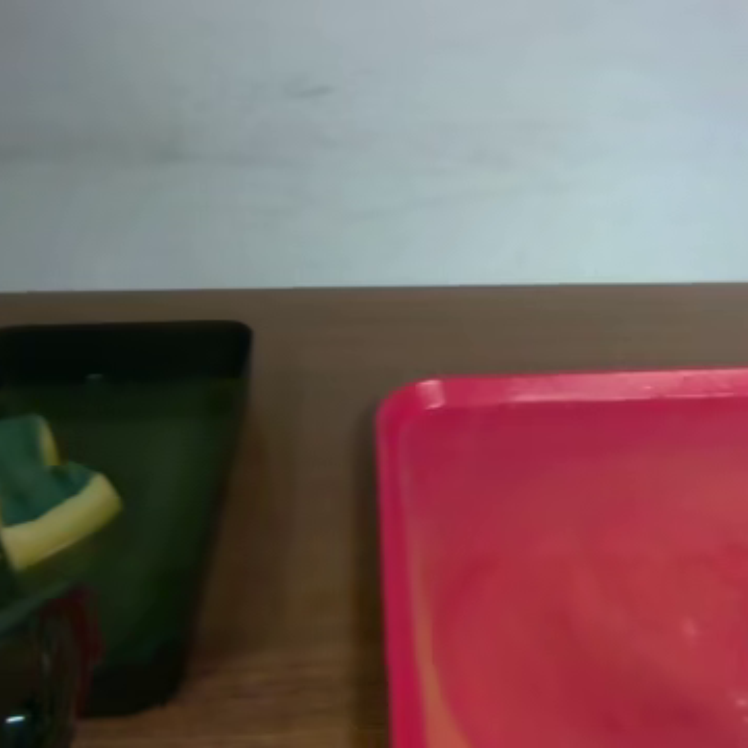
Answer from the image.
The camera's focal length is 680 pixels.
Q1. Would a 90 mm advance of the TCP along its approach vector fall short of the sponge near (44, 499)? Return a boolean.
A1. True

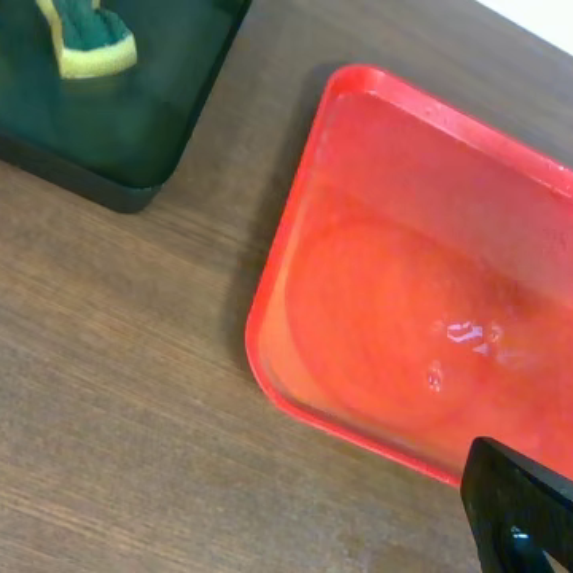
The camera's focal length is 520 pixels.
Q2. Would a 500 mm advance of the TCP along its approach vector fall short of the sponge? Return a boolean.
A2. False

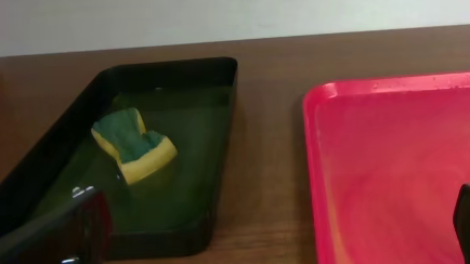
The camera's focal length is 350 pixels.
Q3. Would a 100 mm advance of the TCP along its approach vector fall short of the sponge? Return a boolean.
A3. True

